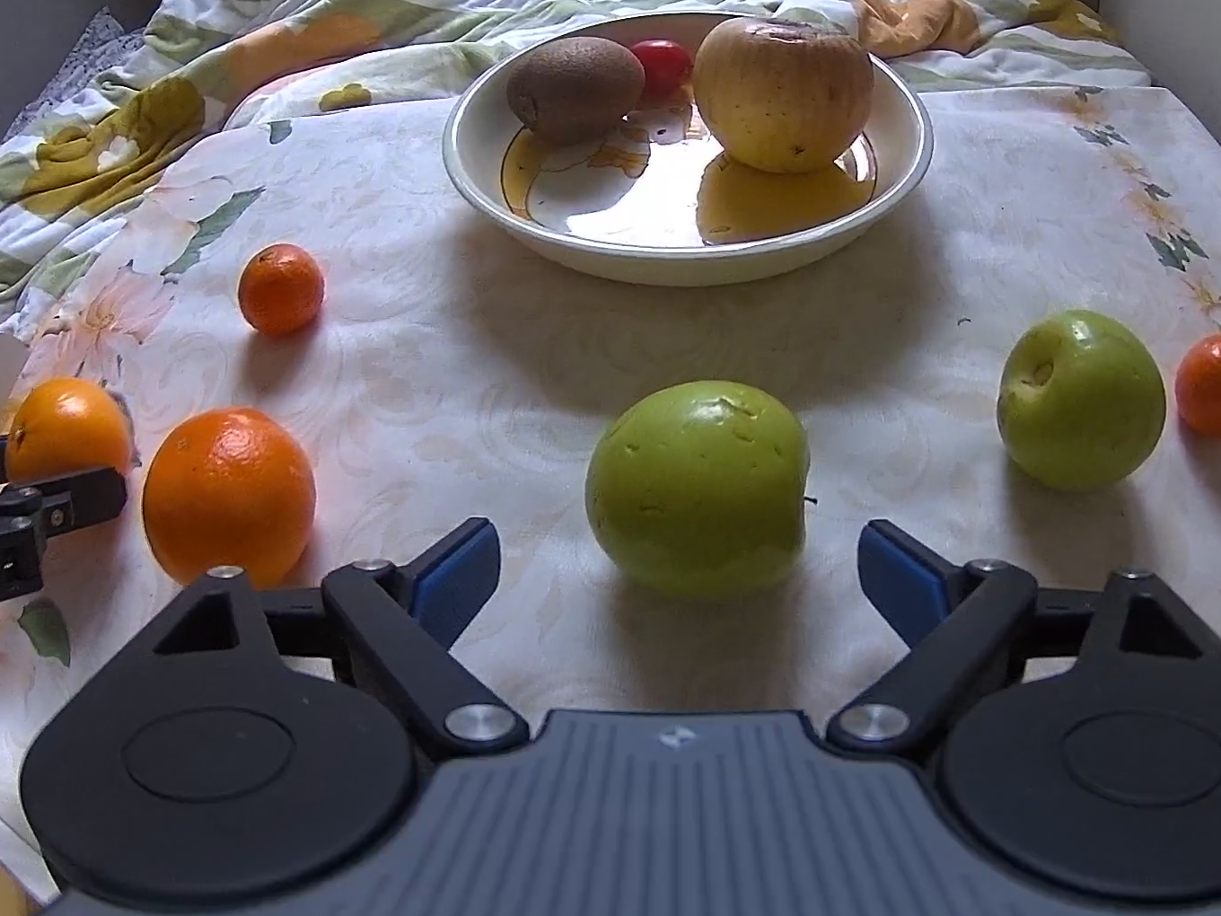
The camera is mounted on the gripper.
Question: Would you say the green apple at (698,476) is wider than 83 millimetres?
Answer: No

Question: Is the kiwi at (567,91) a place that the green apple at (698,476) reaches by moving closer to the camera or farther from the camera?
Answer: farther

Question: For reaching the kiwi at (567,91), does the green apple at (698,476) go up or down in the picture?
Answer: up

